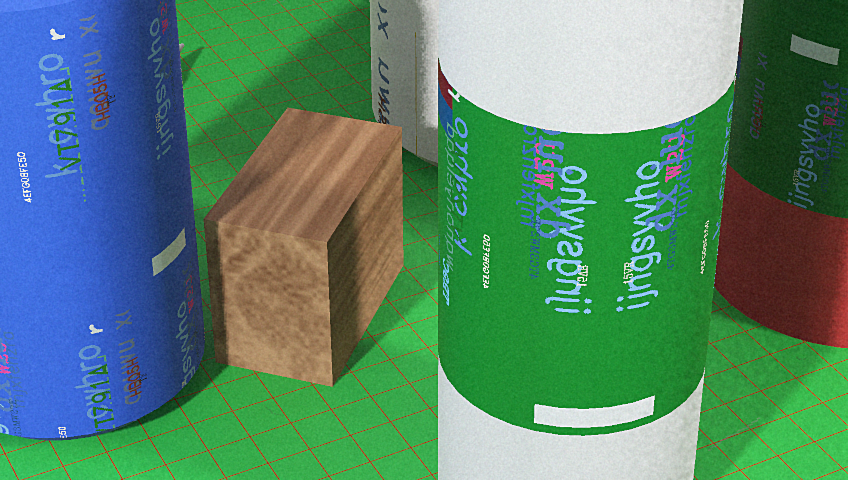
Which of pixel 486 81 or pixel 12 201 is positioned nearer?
pixel 486 81

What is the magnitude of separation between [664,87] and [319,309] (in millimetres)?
138

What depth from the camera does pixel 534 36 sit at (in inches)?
13.63

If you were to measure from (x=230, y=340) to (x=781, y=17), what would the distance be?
0.158m

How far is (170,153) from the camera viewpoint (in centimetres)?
43.0

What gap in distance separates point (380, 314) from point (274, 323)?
0.131 ft

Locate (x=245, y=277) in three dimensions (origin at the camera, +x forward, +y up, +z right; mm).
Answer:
(463, -9, -44)

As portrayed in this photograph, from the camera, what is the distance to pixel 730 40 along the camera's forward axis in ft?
1.183

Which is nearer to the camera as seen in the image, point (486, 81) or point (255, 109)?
point (486, 81)

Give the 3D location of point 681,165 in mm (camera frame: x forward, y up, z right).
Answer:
(365, 15, 50)

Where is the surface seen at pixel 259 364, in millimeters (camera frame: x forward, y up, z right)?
(478, -32, -42)

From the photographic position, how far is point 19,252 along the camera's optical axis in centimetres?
41.8

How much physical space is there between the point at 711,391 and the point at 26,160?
0.181 m

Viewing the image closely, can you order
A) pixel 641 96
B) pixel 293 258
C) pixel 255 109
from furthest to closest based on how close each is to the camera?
pixel 255 109, pixel 293 258, pixel 641 96

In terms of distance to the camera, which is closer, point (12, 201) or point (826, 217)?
point (12, 201)

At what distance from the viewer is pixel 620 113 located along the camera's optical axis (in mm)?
353

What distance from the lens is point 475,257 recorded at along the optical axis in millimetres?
384

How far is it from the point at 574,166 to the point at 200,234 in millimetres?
194

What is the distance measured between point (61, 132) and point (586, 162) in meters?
0.118

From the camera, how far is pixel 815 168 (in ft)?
1.510

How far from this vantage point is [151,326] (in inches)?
17.51

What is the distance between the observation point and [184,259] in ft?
1.476

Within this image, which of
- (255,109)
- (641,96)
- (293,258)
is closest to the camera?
(641,96)
